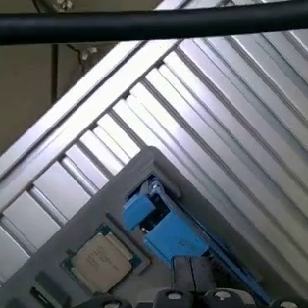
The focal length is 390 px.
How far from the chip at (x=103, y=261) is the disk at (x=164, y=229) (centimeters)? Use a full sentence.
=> Taking depth into account, the disk at (x=164, y=229) and the chip at (x=103, y=261) are 16.1 cm apart.
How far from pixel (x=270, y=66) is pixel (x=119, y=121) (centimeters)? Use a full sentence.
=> Taking depth into account, pixel (x=119, y=121) and pixel (x=270, y=66) are 14.3 cm apart.
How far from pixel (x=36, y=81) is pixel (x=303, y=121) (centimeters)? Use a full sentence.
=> Taking depth into account, pixel (x=303, y=121) and pixel (x=36, y=81) are 100.2 cm apart.
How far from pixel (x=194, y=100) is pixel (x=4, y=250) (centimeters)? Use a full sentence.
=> Taking depth into account, pixel (x=4, y=250) and pixel (x=194, y=100) are 21.9 cm apart.
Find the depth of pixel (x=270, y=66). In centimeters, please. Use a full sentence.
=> Judging by eye, pixel (x=270, y=66) is 34.0 cm from the camera.
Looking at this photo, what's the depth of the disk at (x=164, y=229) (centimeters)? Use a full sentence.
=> The z-distance from the camera to the disk at (x=164, y=229) is 18.3 cm.
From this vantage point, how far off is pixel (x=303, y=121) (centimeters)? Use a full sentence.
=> Measured from the camera, pixel (x=303, y=121) is 34.2 cm away.
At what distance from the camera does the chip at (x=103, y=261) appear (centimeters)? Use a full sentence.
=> The distance between the lens and the chip at (x=103, y=261) is 32.6 cm.
